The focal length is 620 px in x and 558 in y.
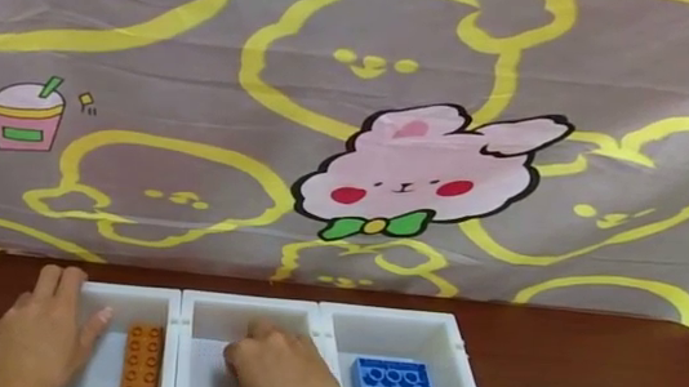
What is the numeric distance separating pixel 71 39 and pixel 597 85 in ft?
1.166

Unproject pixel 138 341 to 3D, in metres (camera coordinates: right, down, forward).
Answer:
(-0.183, 0.150, 0.537)

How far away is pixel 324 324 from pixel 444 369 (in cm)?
10.8

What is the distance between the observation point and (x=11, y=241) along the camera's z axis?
563 millimetres

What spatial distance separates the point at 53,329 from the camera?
0.437m

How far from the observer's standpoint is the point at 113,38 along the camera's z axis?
37.1 centimetres

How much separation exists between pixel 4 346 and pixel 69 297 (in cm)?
6.6

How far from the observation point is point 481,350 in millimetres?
679

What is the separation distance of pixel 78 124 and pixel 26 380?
0.209 meters

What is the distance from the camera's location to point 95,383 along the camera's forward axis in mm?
523

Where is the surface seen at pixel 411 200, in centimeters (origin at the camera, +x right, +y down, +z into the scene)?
(5.5, 0.6, 57.2)

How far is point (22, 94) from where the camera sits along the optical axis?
395 millimetres

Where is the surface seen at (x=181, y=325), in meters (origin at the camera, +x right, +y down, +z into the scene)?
(-0.134, 0.123, 0.506)

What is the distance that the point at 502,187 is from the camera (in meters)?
0.576

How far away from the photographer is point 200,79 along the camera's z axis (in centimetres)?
41.1

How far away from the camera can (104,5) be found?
1.153ft
